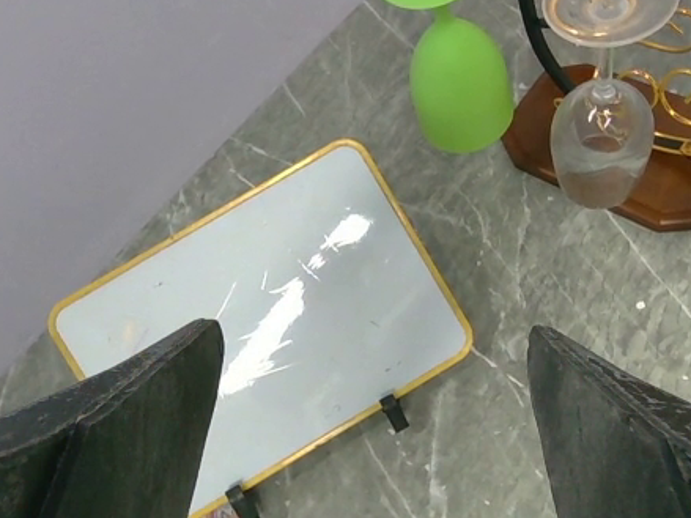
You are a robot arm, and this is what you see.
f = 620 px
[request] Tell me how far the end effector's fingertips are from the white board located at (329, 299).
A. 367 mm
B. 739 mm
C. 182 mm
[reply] A
